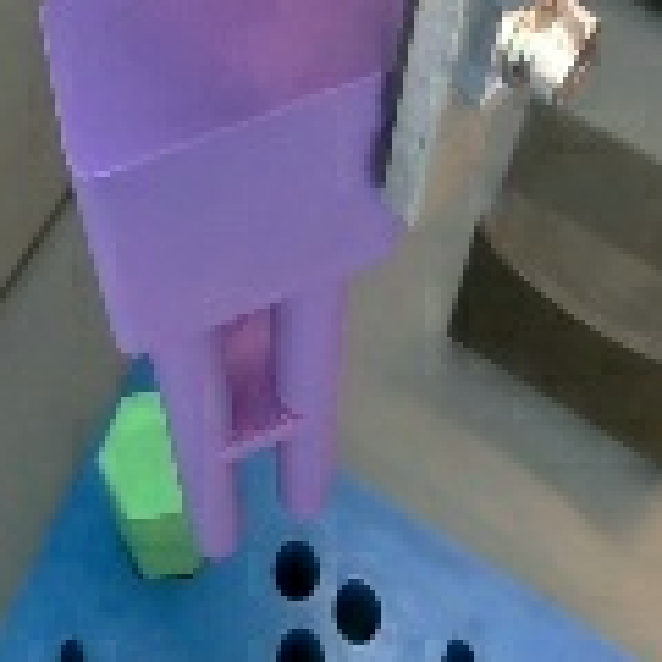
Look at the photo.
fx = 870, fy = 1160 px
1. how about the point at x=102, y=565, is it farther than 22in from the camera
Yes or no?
no
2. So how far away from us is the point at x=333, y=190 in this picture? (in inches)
approx. 6.7in
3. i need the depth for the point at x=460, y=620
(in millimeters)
approx. 352mm
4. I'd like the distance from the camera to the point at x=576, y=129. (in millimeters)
approx. 469mm
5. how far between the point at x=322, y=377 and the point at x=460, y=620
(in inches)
approx. 6.3in
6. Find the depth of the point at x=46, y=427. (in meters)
approx. 0.421m
